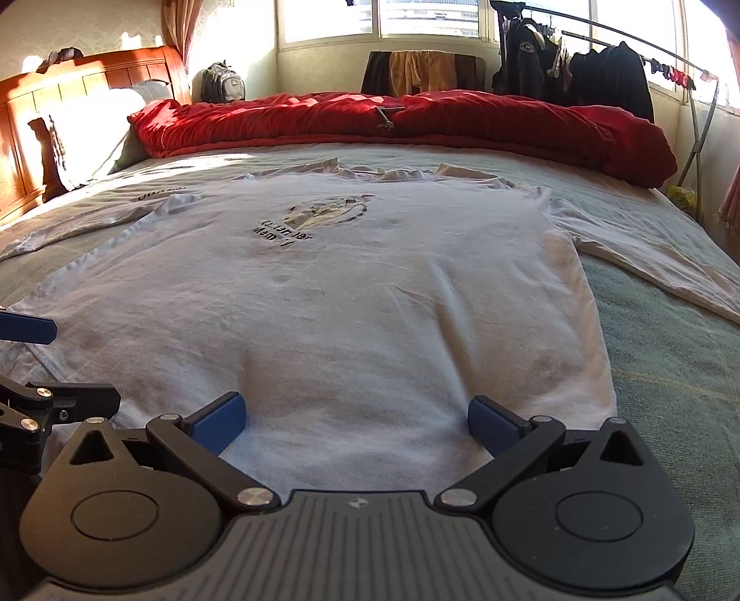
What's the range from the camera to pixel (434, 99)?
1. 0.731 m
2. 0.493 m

1. 0.731 m

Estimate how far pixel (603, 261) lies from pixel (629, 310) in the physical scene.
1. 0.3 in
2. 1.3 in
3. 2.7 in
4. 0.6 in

3. 2.7 in

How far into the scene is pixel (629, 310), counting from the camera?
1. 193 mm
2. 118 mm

1. 193 mm

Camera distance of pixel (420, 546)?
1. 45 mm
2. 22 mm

1. 45 mm

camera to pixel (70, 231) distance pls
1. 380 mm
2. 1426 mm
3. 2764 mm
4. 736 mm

1. 380 mm

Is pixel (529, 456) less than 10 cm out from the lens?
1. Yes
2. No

1. Yes

